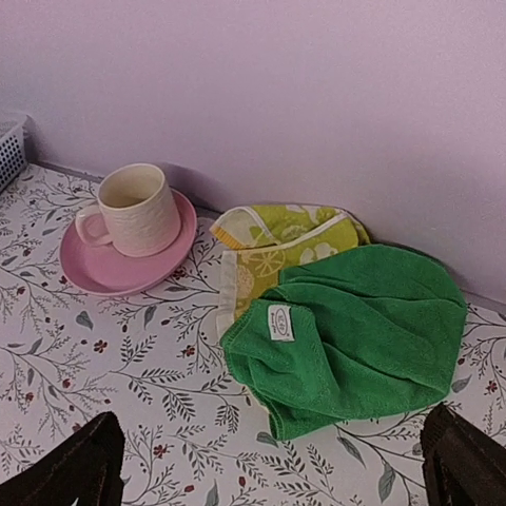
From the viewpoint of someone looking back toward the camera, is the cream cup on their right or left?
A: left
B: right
B
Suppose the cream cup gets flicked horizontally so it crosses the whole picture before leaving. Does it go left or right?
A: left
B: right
B
